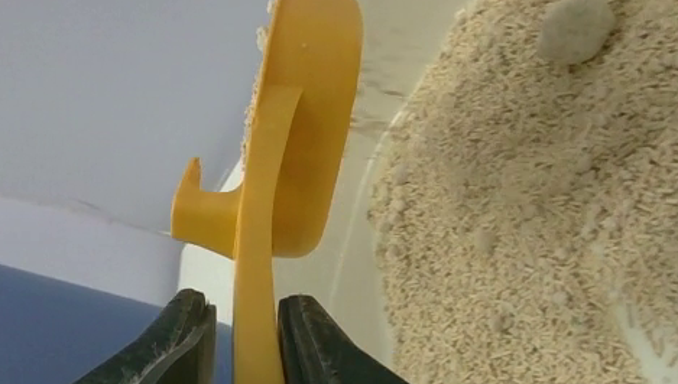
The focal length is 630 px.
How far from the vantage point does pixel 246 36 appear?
71.3 cm

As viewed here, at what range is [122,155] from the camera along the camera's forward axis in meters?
0.88

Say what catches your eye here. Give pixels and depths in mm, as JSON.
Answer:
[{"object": "scoop", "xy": [294, 111], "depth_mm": 181}, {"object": "granules", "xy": [577, 241], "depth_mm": 262}]

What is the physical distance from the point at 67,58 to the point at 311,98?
63.3 cm

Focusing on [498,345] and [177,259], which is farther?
[177,259]

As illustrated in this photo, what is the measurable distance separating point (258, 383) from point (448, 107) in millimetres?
275

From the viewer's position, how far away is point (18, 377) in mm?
335

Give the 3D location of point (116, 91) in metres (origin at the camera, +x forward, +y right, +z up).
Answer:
(0.771, -0.282, 0.127)

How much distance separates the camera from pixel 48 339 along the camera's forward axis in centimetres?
35.9

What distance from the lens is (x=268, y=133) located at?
0.576 ft

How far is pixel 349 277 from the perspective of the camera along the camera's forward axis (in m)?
0.40

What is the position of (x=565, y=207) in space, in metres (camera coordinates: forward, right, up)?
(0.271, 0.092, -0.007)

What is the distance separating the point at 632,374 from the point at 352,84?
0.14 meters

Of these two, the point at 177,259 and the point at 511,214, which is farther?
the point at 177,259

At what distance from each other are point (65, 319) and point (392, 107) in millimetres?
251

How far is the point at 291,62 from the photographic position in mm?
186

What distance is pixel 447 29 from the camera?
0.38 metres

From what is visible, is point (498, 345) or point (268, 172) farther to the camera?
point (498, 345)
